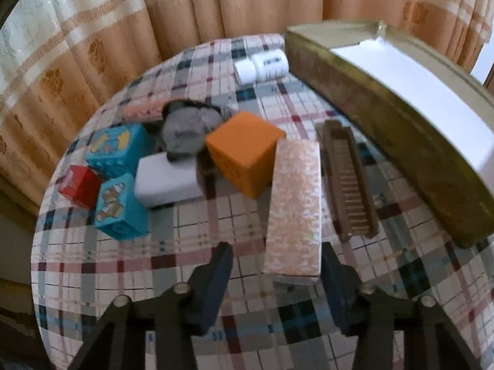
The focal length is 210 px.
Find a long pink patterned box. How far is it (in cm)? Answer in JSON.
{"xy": [295, 210], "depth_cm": 10.1}
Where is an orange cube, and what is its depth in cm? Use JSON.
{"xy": [245, 157], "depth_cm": 12.1}
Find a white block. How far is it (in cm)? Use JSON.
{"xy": [164, 178], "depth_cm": 13.7}
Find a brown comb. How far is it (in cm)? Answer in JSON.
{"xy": [350, 178], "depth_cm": 14.1}
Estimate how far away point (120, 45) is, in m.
0.294
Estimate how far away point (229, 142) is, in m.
0.128
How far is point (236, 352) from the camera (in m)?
0.100
